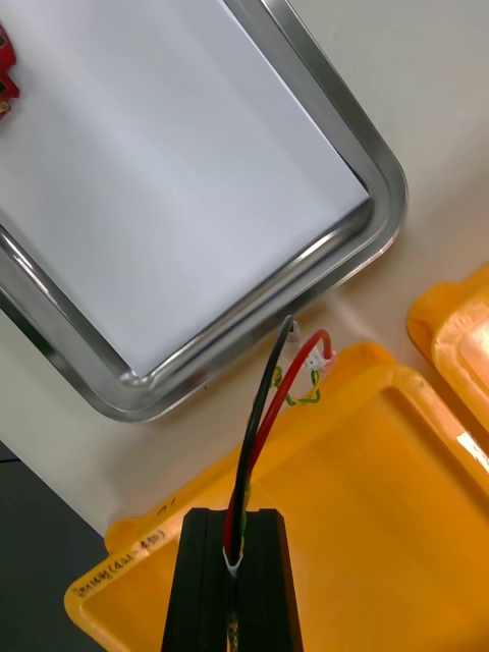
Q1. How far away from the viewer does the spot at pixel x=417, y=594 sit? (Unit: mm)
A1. It's 346 millimetres away.

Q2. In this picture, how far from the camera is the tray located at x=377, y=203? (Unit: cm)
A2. It's about 25.0 centimetres away.

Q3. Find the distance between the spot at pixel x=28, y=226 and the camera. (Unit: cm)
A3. That's 28.8 centimetres.

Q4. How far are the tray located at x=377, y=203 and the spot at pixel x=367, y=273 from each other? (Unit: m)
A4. I get 0.051 metres.

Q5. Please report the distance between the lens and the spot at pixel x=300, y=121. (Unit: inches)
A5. About 10.0 inches.

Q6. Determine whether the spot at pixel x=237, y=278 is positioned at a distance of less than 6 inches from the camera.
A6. No.

